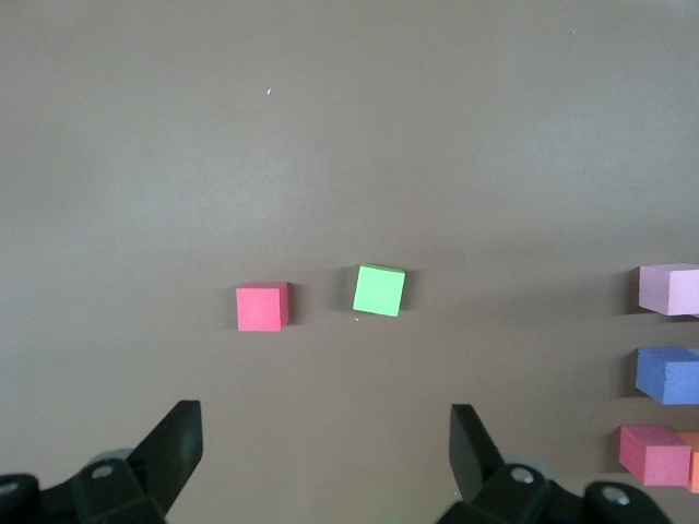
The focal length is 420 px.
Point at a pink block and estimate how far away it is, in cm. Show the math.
Pixel: (653, 453)
Opposite edges: (654, 485), (656, 426)
Size in the image = sqrt((656 - 654)^2 + (485 - 426)^2) = 59 px
Real size: about 8.2 cm
Depth = focal length * real size / size in the image = 420 * 8.2 / 59 = 58.4 cm
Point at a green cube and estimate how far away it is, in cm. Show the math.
Pixel: (379, 284)
Opposite edges: (375, 312), (383, 267)
Size in the image = sqrt((383 - 375)^2 + (312 - 267)^2) = 46 px
Real size: about 6.1 cm
Depth = focal length * real size / size in the image = 420 * 6.1 / 46 = 55.7 cm
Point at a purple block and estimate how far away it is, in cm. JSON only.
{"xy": [668, 288], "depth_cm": 55.0}
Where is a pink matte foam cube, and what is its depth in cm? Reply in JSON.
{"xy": [263, 300], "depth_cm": 57.1}
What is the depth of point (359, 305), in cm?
56.6
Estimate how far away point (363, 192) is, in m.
0.608
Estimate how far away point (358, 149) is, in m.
0.600
